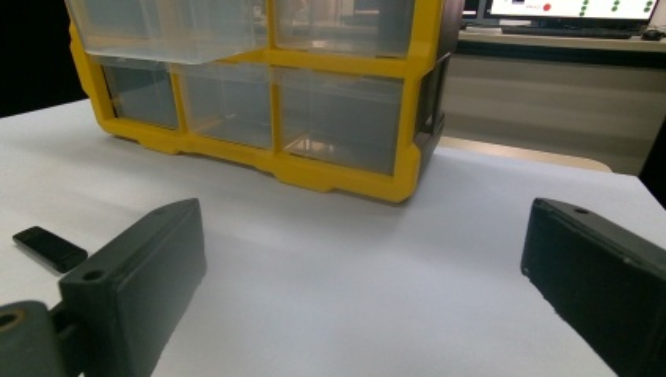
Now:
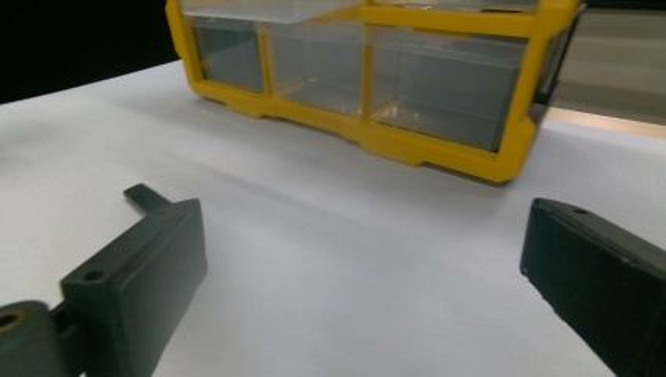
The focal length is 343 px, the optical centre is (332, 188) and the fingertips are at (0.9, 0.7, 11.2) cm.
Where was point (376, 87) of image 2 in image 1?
[286, 121]
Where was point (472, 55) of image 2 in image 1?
[361, 93]
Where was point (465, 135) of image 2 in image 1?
[367, 162]
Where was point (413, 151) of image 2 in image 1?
[323, 179]
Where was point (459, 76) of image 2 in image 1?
[356, 110]
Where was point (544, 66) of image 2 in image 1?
[420, 102]
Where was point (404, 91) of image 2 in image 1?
[315, 126]
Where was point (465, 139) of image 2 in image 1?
[367, 165]
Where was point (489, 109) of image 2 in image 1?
[384, 138]
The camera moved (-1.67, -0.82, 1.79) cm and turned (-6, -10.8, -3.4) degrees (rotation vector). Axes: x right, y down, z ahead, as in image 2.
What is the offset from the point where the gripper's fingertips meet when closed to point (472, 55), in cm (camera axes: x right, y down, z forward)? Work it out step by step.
In image 1: (361, 93)
Lens distortion: small
With the camera's turn undone = (361, 93) rotated by (6, 10.8, 3.4) degrees = (438, 53)
Disparity in x = 438 - 472 = -34 px
Pixels from centre = 438 - 332 = 106 px
Depth = (focal length × move right - pixels from centre × move ahead) / disparity = (343 × (-1.67) - 106 × 1.79) / (-34) = (-572.81 - 189.74) / (-34) = -762.55 / (-34) = 22.4 cm
Right of the camera = (x - centre x) × depth / focal length = (472 - 332) × 22.4 / 343 = 9.1 cm
Down from the camera = (y - centre y) × depth / focal length = (55 - 188) × 22.4 / 343 = -8.7 cm
Offset = (right, down, depth) - fingertips = (9.1, -8.7, 22.4) - (0.9, 0.7, 11.2) = (8.2, -9.4, 11.2) cm
Between the fingers? no
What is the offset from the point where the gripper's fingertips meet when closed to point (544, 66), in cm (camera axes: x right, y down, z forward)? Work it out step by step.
In image 1: (420, 102)
Lens distortion: small
With the camera's turn undone = (420, 102) rotated by (6, 10.8, 3.4) degrees = (505, 63)
Disparity in x = 505 - 544 = -39 px
Pixels from centre = 505 - 332 = 173 px
Depth = (focal length × move right - pixels from centre × move ahead) / disparity = (343 × (-1.67) - 173 × 1.79) / (-39) = (-572.81 - 309.67) / (-39) = -882.48 / (-39) = 22.6 cm
Right of the camera = (x - centre x) × depth / focal length = (544 - 332) × 22.6 / 343 = 14.0 cm
Down from the camera = (y - centre y) × depth / focal length = (66 - 188) × 22.6 / 343 = -8.0 cm
Offset = (right, down, depth) - fingertips = (14.0, -8.0, 22.6) - (0.9, 0.7, 11.2) = (13.1, -8.7, 11.4) cm
Between the fingers? no
